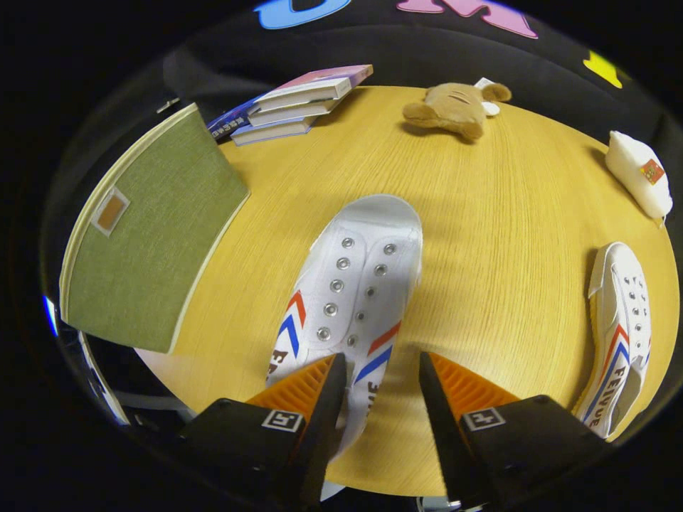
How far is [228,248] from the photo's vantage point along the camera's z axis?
26.0 centimetres

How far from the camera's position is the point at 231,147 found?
422mm

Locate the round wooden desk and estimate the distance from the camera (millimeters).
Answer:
[493, 214], 200 millimeters

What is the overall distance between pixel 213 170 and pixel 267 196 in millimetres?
86

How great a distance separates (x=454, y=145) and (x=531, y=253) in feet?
0.675

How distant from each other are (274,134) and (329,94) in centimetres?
13.2

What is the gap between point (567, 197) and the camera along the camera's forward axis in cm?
18.5

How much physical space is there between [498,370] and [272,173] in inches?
14.88

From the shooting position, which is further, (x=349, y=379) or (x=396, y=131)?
(x=396, y=131)

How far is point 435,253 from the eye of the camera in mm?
194

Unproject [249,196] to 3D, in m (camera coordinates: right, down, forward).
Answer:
(-0.131, -0.094, 0.300)

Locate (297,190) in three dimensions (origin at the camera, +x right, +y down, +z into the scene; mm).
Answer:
(-58, -94, 279)

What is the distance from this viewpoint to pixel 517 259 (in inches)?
6.69

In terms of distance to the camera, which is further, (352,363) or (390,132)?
(390,132)

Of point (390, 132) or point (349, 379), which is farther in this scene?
point (390, 132)

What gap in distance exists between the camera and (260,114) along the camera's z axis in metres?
0.324

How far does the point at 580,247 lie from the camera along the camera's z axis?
0.152 metres

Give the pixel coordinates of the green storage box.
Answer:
(152, 235)

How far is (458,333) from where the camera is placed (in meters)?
0.155
